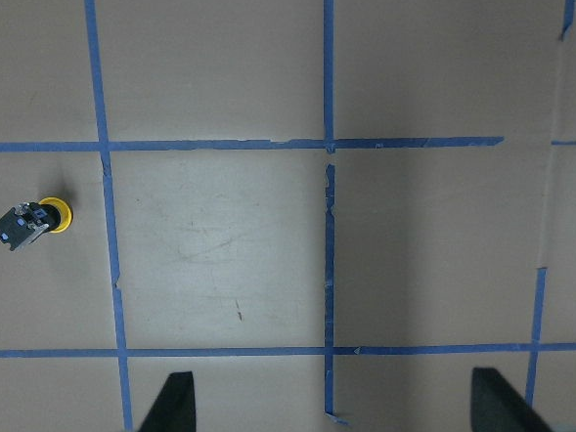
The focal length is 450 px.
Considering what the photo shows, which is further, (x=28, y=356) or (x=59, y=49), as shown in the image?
(x=28, y=356)

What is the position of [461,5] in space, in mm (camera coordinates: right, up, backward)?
(174, 212, -452)

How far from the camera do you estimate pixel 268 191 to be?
19.37 inches

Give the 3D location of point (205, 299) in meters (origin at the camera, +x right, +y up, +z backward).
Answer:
(-0.093, -0.095, -0.518)

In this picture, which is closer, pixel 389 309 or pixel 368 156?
pixel 368 156

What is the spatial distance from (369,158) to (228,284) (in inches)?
8.27

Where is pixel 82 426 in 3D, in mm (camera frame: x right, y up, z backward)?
(-249, -256, -552)

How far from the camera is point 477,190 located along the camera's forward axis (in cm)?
49.0

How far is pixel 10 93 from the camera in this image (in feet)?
1.554

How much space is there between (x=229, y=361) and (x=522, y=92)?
438 mm

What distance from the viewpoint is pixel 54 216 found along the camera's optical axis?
1.546 ft

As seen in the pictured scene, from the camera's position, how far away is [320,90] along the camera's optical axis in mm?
470

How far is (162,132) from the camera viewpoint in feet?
1.576

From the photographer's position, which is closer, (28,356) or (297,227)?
(297,227)

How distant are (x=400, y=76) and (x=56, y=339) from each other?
48.4 centimetres

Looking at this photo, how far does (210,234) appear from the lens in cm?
50.2

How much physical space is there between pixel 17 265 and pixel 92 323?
10.5cm

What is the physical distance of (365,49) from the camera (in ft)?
1.515

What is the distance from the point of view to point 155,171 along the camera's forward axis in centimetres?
48.9

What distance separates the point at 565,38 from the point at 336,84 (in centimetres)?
23.8

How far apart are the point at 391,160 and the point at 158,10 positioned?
283mm
